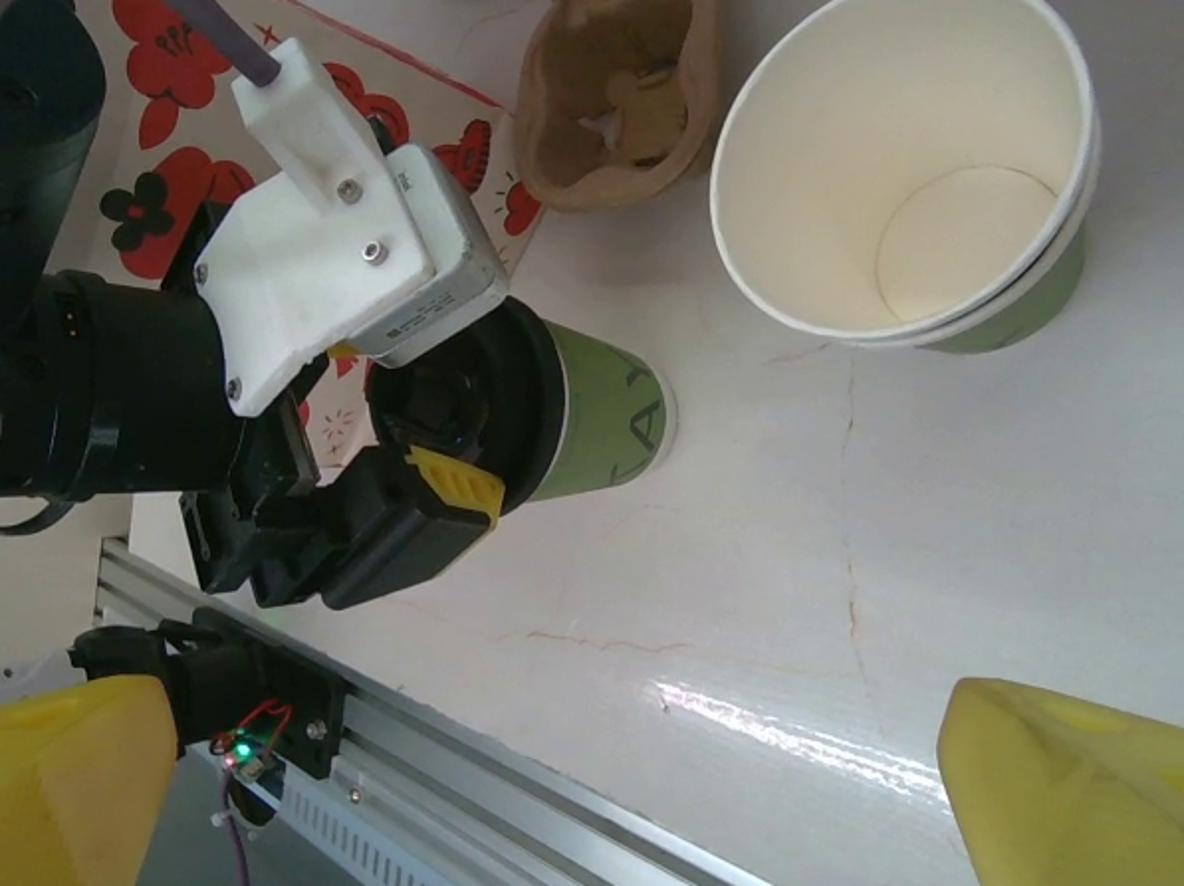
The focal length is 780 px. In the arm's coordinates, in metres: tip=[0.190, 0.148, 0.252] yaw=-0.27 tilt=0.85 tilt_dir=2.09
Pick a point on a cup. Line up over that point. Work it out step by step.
Cup: pixel (909, 151)
Going straight down, the gripper lands at: (976, 577)
Offset right in the image: about -0.004 m
Offset up in the image: about 0.142 m
Image right, in the arm's axes = (cos(yaw), sin(yaw)) = (cos(-0.27), sin(-0.27)) = (0.964, -0.267)
Image up, in the arm's axes = (-sin(yaw), cos(yaw)) = (0.267, 0.964)
Move = offset right * image right + offset up * image up = -0.004 * (0.964, -0.267) + 0.142 * (0.267, 0.964) = (0.034, 0.138) m
Target = tip + move = (0.190, 0.148) + (0.034, 0.138) = (0.224, 0.286) m
Length of the move = sqrt(0.034^2 + 0.138^2) = 0.142 m
Lined up before moving (within 0.02 m)? 0.142 >= 0.02, so no
